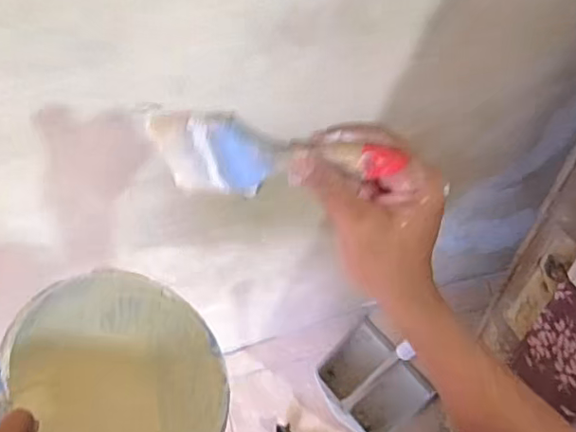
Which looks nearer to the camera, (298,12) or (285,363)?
(298,12)

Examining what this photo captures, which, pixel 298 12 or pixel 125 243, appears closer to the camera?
pixel 298 12

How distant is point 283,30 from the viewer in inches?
19.43

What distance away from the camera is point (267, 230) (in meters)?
0.896

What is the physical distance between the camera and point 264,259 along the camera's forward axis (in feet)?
3.260

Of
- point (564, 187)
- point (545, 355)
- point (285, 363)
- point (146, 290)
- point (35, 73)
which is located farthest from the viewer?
point (285, 363)

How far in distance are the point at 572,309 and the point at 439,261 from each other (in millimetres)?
550

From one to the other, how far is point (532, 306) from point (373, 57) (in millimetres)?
465

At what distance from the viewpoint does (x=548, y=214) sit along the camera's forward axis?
29.19 inches

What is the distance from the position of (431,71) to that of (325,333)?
0.872 meters

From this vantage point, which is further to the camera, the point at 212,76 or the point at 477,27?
the point at 477,27

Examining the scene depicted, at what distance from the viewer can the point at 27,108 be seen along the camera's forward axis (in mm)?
484

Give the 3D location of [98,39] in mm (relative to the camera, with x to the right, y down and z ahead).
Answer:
(-167, -155, 443)

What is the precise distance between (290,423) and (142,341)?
2.694ft

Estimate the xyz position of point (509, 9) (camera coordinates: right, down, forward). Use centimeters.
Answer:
(24.8, -23.3, 57.7)

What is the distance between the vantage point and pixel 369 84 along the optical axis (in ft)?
1.999

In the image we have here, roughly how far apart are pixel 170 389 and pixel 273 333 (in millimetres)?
757

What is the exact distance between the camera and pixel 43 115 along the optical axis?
495 millimetres

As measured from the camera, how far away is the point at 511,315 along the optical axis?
2.828 feet

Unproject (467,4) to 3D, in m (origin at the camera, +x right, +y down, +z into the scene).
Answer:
(0.194, -0.229, 0.554)

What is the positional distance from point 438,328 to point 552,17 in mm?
450

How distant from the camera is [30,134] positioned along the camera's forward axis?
0.510m

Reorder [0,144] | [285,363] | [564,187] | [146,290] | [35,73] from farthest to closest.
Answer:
[285,363], [564,187], [146,290], [0,144], [35,73]
